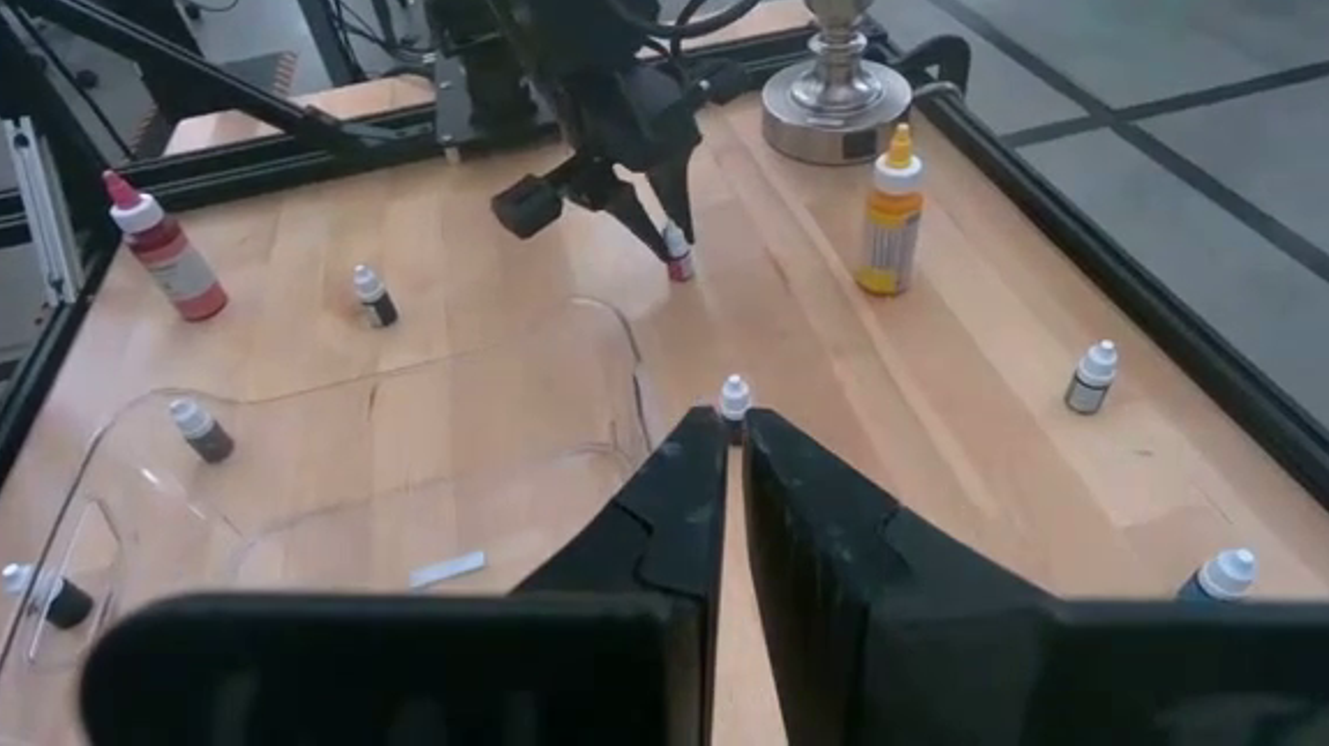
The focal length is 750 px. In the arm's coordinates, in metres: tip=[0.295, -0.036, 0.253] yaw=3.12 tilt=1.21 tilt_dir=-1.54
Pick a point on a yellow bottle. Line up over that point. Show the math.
Yellow bottle: at (893, 215)
Going straight down, the gripper lands: below the image
Gap right in the image ≈ 0.105 m
Gap up in the image ≈ 0.321 m
Image right, in the arm's axes = (cos(yaw), sin(yaw)) = (cos(3.12), sin(3.12)) = (-1.000, 0.022)
Image up, in the arm's axes = (-sin(yaw), cos(yaw)) = (-0.022, -1.000)
Move = gap right · image right + gap up · image up = 0.105 · (-1.000, 0.022) + 0.321 · (-0.022, -1.000) = (-0.112, -0.319) m
Target = tip + move = (0.295, -0.036) + (-0.112, -0.319) = (0.183, -0.355) m
Length of the move = √((-0.112)² + (-0.319)²) = 0.338 m
Lined up before the move (within 0.02 m)? 0.338 ≥ 0.02, so no
